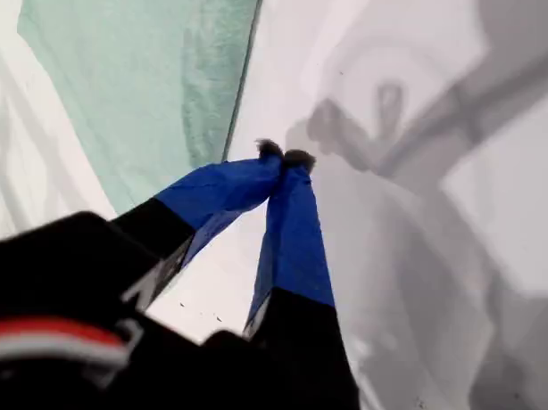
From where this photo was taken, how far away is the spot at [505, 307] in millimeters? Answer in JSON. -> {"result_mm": 159}
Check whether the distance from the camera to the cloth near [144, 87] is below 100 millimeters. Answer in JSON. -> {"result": false}
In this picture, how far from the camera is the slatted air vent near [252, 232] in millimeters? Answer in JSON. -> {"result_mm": null}
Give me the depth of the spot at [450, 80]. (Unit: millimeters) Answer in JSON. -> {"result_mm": 157}
